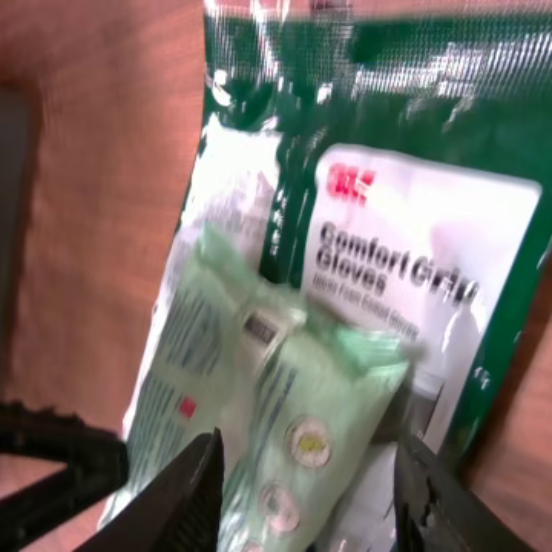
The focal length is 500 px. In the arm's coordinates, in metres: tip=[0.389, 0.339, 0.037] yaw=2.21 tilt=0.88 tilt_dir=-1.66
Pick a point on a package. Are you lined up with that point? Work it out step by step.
Package: pixel (267, 373)
Where the gripper would land if lowered vertically: (384, 436)
Error right in the image: about -0.030 m
Error up in the image: about 0.013 m
Image right, in the arm's axes = (cos(yaw), sin(yaw)) = (cos(2.21), sin(2.21)) = (-0.597, 0.803)
Image up, in the arm's axes = (-sin(yaw), cos(yaw)) = (-0.803, -0.597)
Move = error right * image right + error up * image up = -0.030 * (-0.597, 0.803) + 0.013 * (-0.803, -0.597) = (0.007, -0.032) m
New position = tip + move = (0.389, 0.339) + (0.007, -0.032) = (0.396, 0.307) m
Length of the move = sqrt(0.007^2 + (-0.032)^2) = 0.033 m
Lined up (within 0.02 m)? 0.033 >= 0.02, so no
